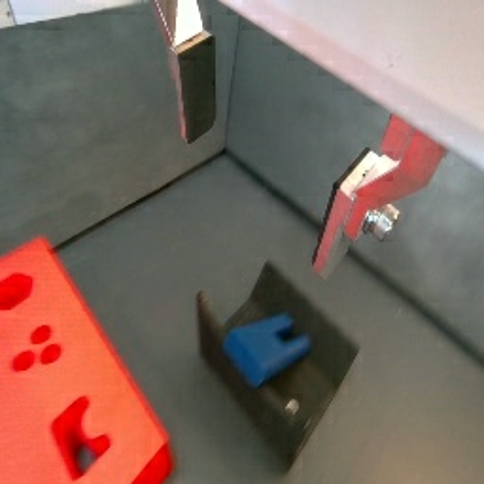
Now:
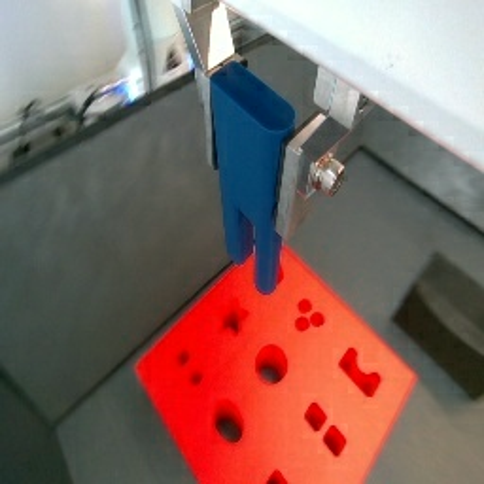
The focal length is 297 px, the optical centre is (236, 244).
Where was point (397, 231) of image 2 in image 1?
[243, 243]
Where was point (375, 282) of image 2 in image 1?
[193, 306]
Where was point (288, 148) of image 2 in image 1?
moved
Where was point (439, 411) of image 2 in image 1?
out of view
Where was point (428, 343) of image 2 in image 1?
[232, 387]
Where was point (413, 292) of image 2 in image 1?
[200, 313]
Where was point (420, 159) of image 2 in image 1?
[282, 161]
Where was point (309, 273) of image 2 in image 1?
[70, 288]
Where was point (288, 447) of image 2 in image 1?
out of view
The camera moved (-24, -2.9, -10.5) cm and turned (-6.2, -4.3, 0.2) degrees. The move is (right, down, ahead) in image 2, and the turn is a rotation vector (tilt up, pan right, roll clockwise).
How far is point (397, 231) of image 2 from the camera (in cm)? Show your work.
Same point in image 1: (243, 243)
Lens distortion: small
Corrected for the turn = (243, 243) rotated by (6.2, 4.3, -0.2) degrees = (265, 211)
Parallax in x = 265 − 397 = -132 px
Pixels from centre = 265 − 236 = 29 px
Depth = (focal length × move right − pixels from centre × move ahead) ÷ parallax = (297 × (-24) − 29 × (-10.5)) ÷ (-132) = (-7128 − (-304.5)) ÷ (-132) = -6823.5 ÷ (-132) = 51.7 cm
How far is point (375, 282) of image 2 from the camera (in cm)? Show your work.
Same point in image 1: (193, 306)
Lens distortion: small, but non-square pixels can throw off triangulation
Depth by eye ≈ 45.9 cm
